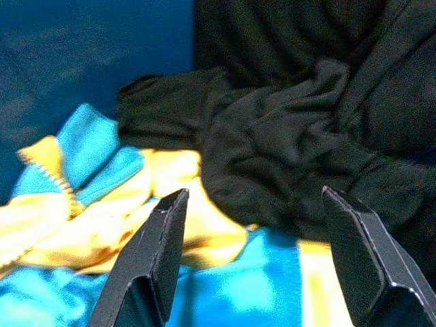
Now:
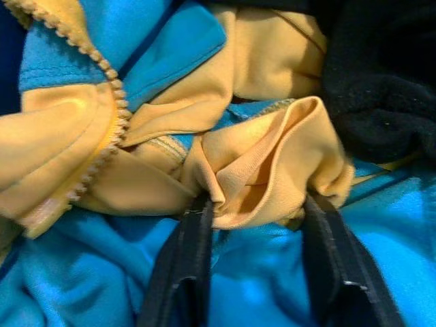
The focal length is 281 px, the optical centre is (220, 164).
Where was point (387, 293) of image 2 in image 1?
on the gripper
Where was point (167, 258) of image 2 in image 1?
on the gripper
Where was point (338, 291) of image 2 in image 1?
on the gripper
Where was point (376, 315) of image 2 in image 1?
on the gripper
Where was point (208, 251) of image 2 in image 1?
on the gripper
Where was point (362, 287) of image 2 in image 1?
on the gripper
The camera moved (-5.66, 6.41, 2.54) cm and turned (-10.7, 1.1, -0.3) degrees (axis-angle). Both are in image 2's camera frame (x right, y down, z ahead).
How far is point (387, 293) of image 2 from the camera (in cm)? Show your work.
Match in image 1: it moves with the camera, so can't triangulate
Estimated depth: about 6.7 cm
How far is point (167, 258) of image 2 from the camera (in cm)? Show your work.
Match in image 1: it moves with the camera, so can't triangulate
Estimated depth: about 7.5 cm
